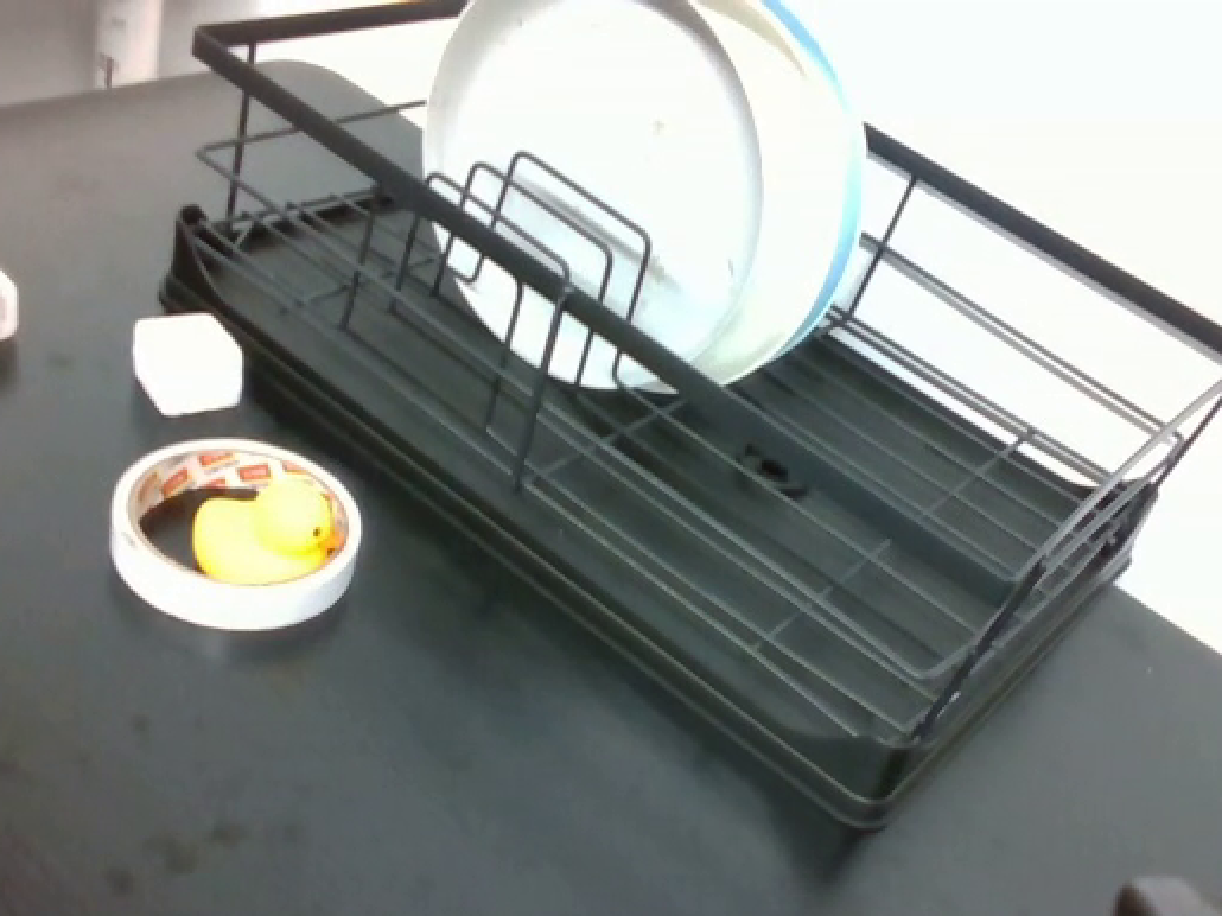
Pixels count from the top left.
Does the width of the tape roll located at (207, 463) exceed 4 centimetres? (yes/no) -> Yes
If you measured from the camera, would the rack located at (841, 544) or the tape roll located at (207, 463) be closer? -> The tape roll
